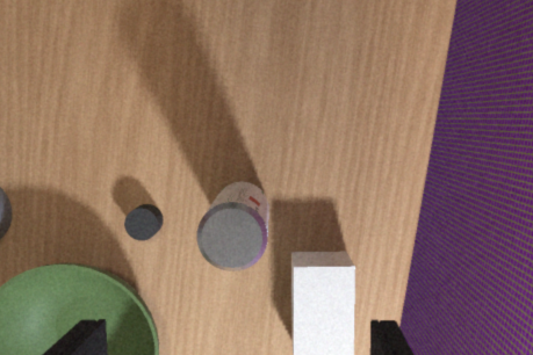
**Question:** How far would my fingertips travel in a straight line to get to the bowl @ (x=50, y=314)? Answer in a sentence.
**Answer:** The gap from the gripper tips to the bowl is around 17.4 inches.

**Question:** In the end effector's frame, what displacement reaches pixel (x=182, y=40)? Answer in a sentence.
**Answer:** Relative to the jaws and in their own frame, pixel (x=182, y=40) is 3.5 inches left, 5.7 inches up and 14.4 inches forward.

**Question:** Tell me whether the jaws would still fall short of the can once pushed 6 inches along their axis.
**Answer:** Yep

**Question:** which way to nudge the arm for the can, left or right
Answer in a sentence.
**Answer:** With respect to the fingers, the can is located on the left.

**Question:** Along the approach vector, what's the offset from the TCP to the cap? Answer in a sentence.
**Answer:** For the fingertips to be even with the cap, the arm must advance 13.4 inches.

